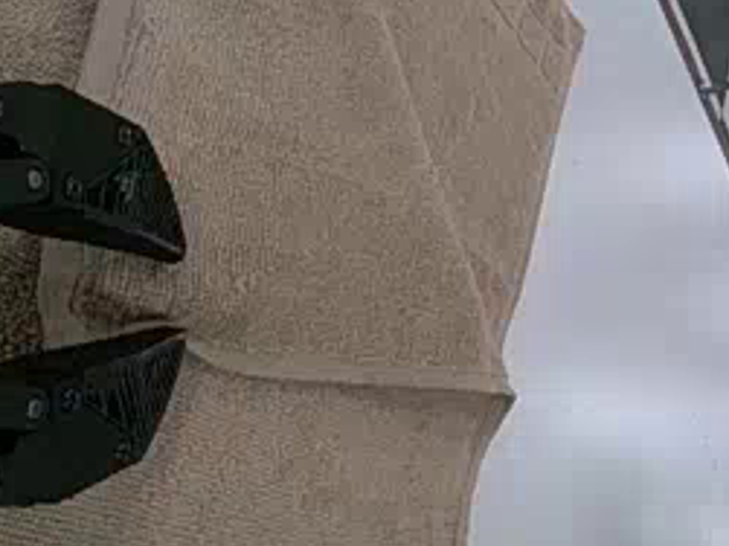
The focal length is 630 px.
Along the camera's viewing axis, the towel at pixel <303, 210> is 248 millimeters out.
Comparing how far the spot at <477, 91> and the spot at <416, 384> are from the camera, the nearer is the spot at <416, 384>.
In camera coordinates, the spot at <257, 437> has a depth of 229 millimeters.
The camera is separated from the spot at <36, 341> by 181 millimeters.
